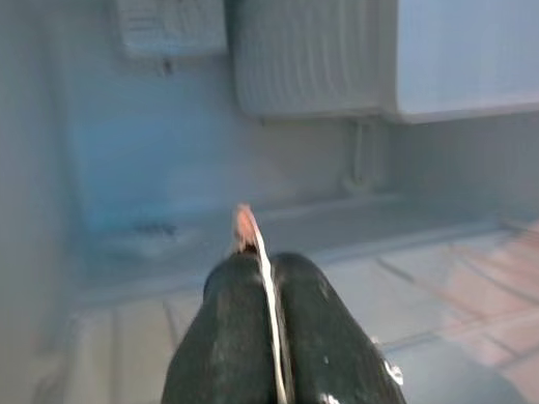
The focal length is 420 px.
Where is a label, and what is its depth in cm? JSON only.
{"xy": [168, 18], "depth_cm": 31.2}
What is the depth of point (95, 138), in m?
0.369
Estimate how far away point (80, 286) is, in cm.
30.2
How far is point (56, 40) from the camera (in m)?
0.340
